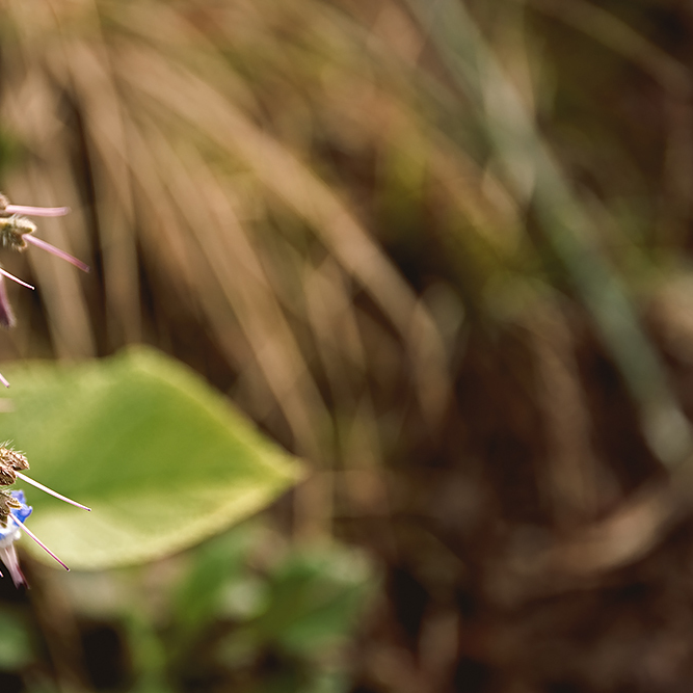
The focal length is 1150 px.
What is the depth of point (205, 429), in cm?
21.9
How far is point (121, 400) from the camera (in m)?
0.22
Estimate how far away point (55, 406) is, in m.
0.22
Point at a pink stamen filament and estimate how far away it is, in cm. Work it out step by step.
Location: (50, 491)
Edges: (18, 475), (89, 510)
Size in pixels = sqrt((89 - 18)**2 + (510 - 475)**2) = 79 px
Physical size ~ 1.1 cm
Distance from the camera = focal length * physical size / size in pixels = 1150 * 1.1 / 79 = 16.0 cm
